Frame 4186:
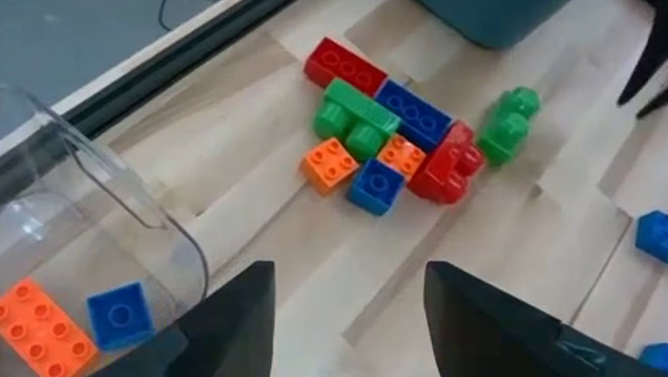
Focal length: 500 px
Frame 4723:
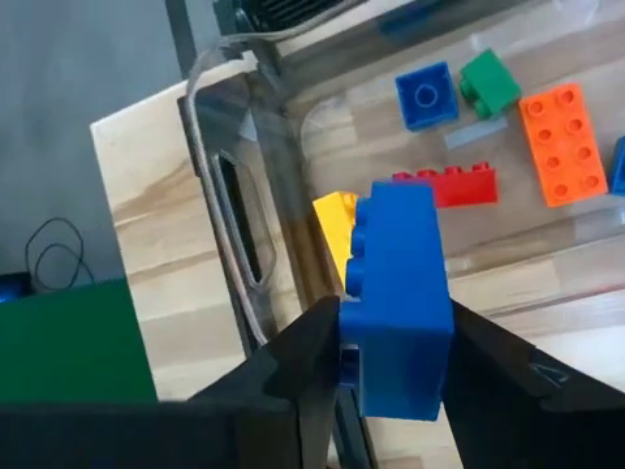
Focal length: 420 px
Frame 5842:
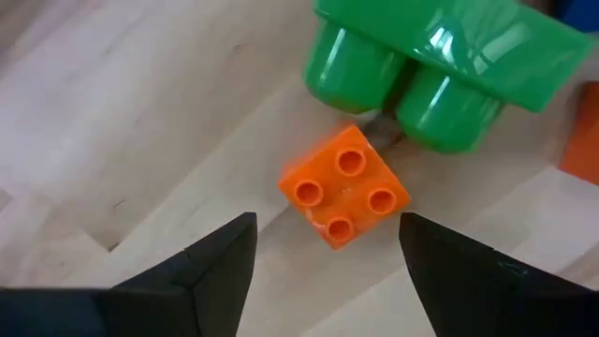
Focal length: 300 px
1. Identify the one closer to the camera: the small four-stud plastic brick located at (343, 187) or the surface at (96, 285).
The small four-stud plastic brick located at (343, 187) is closer.
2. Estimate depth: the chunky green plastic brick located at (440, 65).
Maybe 0.075 metres.
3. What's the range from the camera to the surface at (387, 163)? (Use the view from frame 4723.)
It's roughly 0.288 metres from the lens.
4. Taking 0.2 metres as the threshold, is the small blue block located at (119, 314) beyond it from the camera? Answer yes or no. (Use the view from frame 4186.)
yes
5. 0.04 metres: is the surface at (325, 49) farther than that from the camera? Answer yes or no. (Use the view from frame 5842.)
yes
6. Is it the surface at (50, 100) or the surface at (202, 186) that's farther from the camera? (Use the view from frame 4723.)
The surface at (50, 100), it's more distant.
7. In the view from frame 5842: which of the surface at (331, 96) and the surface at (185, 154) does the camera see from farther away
The surface at (185, 154) is deeper.
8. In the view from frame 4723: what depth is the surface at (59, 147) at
Roughly 1.588 metres.
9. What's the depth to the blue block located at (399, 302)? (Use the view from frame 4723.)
It's roughly 0.086 metres from the lens.
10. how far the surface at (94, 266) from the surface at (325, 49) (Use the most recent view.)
They're about 0.139 metres apart.
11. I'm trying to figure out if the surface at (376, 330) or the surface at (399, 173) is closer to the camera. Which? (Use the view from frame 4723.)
the surface at (376, 330)
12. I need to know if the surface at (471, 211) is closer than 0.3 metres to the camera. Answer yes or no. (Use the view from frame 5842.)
yes
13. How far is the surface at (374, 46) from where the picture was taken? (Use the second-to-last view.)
About 0.280 metres from the camera.
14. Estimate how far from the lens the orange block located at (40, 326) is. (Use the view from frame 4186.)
Depth: 0.279 metres.
